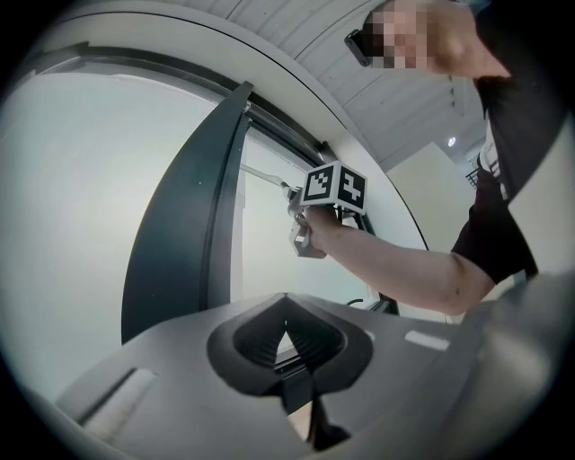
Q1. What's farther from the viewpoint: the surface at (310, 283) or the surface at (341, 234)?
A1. surface at (310, 283)

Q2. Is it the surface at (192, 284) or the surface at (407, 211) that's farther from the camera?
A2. surface at (407, 211)

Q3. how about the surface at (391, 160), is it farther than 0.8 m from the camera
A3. yep

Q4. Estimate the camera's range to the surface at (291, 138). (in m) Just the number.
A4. 0.530

